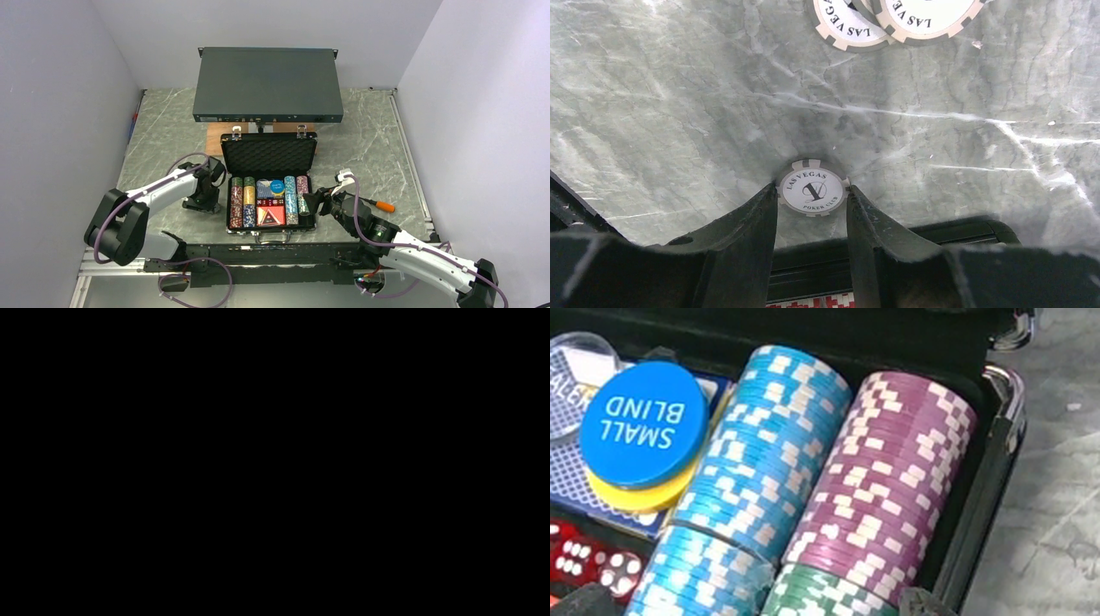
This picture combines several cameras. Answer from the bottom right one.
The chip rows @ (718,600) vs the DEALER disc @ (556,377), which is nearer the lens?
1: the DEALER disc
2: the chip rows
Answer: 2
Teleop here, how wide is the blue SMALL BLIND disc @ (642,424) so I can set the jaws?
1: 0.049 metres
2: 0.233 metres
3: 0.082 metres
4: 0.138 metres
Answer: 1
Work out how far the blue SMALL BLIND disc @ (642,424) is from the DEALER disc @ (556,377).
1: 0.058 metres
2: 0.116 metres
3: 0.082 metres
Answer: 1
